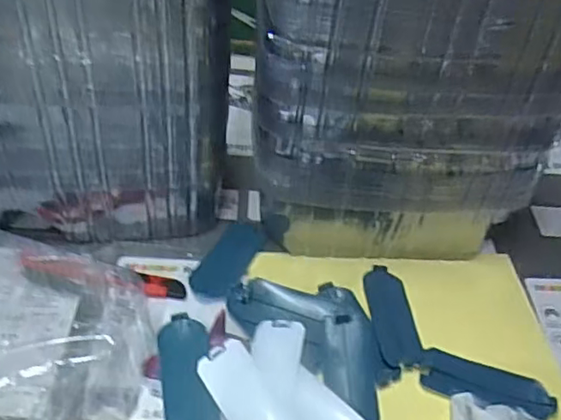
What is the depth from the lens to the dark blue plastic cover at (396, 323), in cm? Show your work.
Opposite edges: (375, 265), (406, 367)
Actual size across the view ≈ 7.5 cm
Size in the image = √((406 - 375)² + (367 - 265)²) = 107 px
Focal length ≈ 600 px
Distance from the camera = focal length · actual size / size in the image = 600 · 7.5 / 107 = 42.1 cm
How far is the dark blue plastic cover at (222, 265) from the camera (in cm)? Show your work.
Opposite edges: (256, 225), (200, 295)
Actual size across the view ≈ 6.8 cm
Size in the image = √((256 - 200)² + (295 - 225)²) = 90 px
Distance from the camera = focal length · actual size / size in the image = 600 · 6.8 / 90 = 45.3 cm
